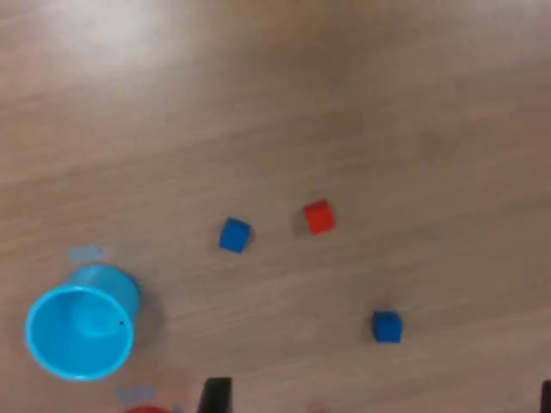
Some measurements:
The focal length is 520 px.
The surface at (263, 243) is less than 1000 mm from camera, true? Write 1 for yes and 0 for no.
1

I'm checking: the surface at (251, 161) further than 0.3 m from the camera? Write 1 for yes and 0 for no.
1

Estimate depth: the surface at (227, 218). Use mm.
~550 mm

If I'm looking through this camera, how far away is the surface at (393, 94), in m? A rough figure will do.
~0.53 m

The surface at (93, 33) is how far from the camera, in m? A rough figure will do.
~0.49 m

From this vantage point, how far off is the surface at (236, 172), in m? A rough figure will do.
~0.54 m

